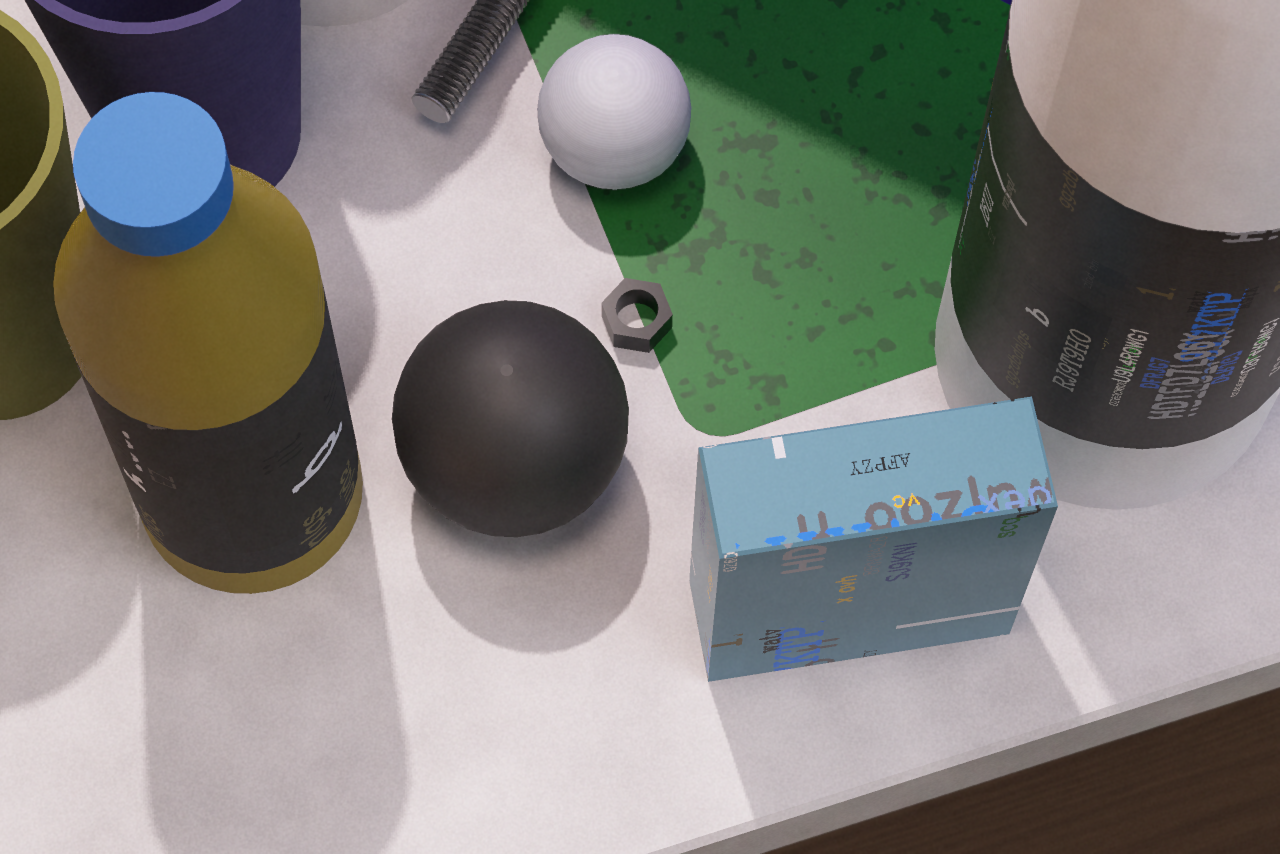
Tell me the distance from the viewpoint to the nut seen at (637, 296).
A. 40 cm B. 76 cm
B
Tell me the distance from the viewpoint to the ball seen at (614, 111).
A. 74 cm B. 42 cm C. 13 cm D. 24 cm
A
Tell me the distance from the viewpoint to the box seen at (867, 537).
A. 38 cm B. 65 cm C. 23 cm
B
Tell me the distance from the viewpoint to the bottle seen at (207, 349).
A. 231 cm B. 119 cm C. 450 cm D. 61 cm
D
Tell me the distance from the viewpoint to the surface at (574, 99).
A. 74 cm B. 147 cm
A
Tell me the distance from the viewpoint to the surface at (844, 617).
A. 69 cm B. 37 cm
A
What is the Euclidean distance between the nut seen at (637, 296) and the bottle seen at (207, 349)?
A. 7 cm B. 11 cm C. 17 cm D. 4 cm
C
